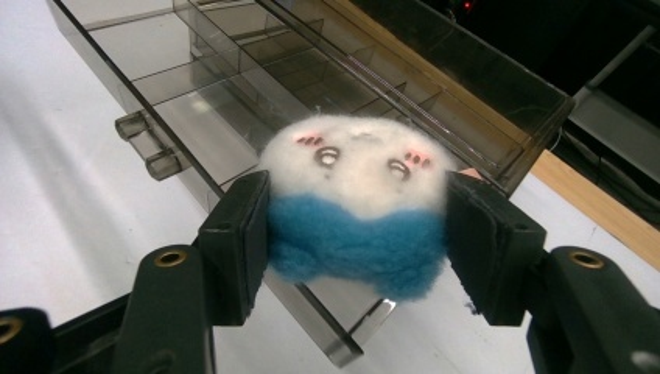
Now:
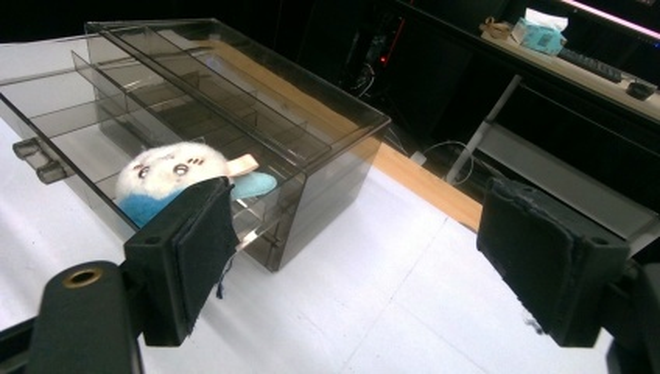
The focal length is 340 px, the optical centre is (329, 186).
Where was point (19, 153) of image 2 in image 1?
[123, 132]
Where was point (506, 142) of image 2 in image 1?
[607, 113]
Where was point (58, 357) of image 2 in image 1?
on the gripper
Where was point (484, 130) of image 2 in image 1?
[583, 97]
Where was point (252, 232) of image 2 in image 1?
hidden
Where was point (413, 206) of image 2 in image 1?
[553, 207]
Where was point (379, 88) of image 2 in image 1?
hidden
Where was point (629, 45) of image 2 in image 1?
out of view
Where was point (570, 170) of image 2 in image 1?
out of view
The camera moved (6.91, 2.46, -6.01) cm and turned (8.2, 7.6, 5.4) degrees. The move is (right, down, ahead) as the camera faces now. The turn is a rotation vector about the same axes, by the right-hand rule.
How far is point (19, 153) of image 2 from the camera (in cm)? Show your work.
Match in image 1: (123, 132)
Lens distortion: small
Without the rotation = (123, 132) rotated by (-8.2, -7.6, -5.4) degrees = (55, 202)
Parallax in y = 202 - 153 = 49 px
Pixels from centre = 202 - 186 = 16 px
Depth = (focal length * move down - pixels from centre * move ahead) / parallax = (340 * 2.46 - 16 * (-6.01)) / 49 = (836.4 - (-96.16)) / 49 = 932.56 / 49 = 19.0 cm
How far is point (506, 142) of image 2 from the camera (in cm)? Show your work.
Match in image 1: (607, 113)
Lens distortion: small
Without the rotation = (607, 113) rotated by (-8.2, -7.6, -5.4) degrees = (529, 146)
Parallax in x = 529 - 506 = 23 px
Pixels from centre = 529 - 329 = 200 px
Depth = (focal length * move right - pixels from centre * move ahead) / parallax = (340 * 6.91 - 200 * (-6.01)) / 23 = (2349.4 - (-1202)) / 23 = 3551.4 / 23 = 154.4 cm
